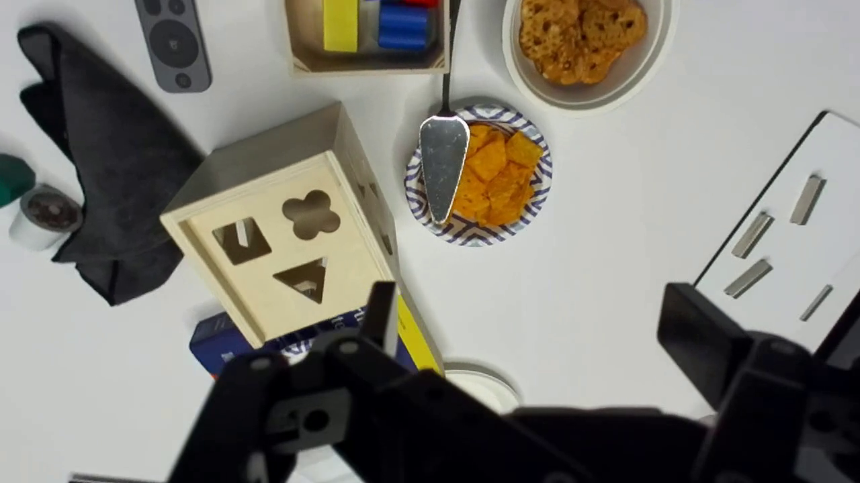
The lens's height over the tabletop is 48.8 cm.
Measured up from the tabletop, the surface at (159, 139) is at 2.2 cm.
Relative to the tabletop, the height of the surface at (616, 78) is 3.6 cm.
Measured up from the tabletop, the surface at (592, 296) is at 0.0 cm.
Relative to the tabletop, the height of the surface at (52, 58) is 3.7 cm.
